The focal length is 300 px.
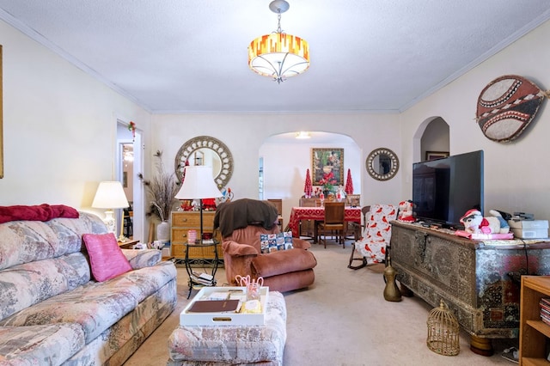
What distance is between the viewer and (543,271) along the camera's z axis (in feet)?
6.98

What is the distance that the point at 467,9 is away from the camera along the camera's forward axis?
2.38 m

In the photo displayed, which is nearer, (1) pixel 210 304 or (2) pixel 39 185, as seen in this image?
(1) pixel 210 304

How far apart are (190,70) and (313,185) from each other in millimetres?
5549

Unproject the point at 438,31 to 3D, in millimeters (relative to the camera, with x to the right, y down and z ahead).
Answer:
(1468, -1360, 2709)

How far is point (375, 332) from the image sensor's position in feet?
8.34

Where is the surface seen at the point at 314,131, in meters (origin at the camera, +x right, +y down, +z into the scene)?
(0.75, -0.98, 5.68)

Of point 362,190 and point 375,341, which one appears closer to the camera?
point 375,341

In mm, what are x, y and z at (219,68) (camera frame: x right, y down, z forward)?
(-647, -1338, 3523)

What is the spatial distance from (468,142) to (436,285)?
1.85 meters

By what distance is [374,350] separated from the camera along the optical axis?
2.26 metres

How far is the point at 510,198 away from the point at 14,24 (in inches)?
185

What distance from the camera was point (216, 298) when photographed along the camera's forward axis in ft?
7.04

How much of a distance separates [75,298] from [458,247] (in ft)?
9.23

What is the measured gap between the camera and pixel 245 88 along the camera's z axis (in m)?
4.23

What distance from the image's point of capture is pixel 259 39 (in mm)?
2238

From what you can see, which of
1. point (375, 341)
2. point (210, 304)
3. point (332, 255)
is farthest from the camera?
point (332, 255)

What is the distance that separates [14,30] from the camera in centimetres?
256

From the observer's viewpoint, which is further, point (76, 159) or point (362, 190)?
point (362, 190)

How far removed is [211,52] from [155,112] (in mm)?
2905

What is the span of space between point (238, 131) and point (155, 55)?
8.19ft

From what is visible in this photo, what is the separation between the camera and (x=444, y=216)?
2.85 meters

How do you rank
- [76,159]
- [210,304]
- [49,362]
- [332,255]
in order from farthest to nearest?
[332,255] > [76,159] > [210,304] > [49,362]
